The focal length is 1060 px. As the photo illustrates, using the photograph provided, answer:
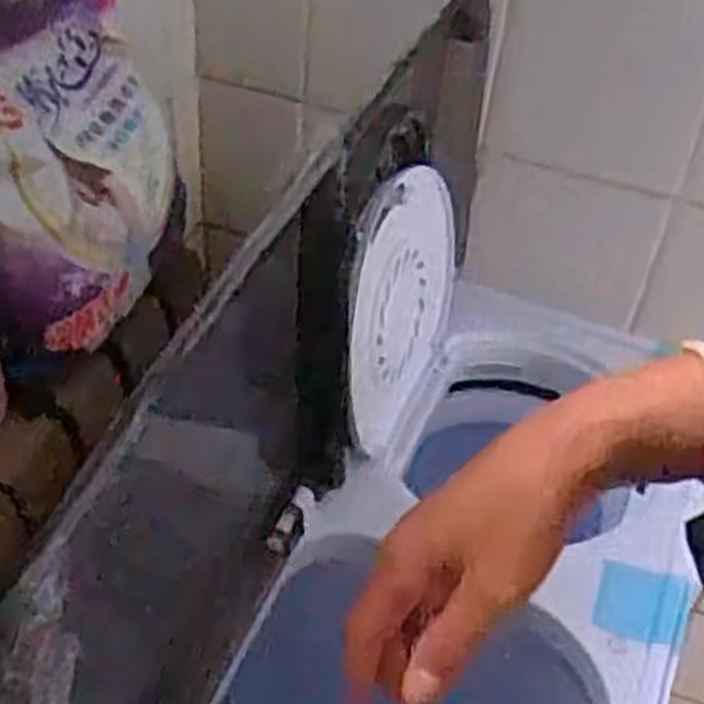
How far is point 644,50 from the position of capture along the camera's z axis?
2.496 feet

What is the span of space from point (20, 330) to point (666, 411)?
36.4 centimetres

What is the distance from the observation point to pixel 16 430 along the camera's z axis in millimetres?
603

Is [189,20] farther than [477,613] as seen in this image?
Yes

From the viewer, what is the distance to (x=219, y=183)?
0.93m

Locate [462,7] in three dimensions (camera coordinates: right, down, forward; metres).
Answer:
(0.067, -0.212, 0.675)

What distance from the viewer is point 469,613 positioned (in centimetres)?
40.3

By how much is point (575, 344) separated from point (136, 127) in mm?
379

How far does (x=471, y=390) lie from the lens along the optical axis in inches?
33.75

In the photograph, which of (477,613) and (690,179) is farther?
(690,179)

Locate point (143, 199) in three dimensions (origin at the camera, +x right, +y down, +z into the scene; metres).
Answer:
(-0.127, -0.092, 0.639)

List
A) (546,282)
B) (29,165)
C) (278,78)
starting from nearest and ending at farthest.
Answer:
(29,165) < (278,78) < (546,282)

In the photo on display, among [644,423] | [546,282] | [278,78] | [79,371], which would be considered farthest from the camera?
[546,282]

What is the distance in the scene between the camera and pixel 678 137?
32.40 inches

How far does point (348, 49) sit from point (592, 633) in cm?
45.6

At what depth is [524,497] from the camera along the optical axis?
40.7 cm

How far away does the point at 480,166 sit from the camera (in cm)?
82.5

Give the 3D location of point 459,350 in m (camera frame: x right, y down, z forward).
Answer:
(0.082, -0.001, 0.822)

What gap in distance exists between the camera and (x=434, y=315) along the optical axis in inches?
31.20

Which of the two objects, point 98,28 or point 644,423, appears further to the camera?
point 98,28

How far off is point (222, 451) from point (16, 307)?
0.591 feet

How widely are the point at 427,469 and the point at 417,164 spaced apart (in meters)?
0.30

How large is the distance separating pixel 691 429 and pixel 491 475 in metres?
0.07
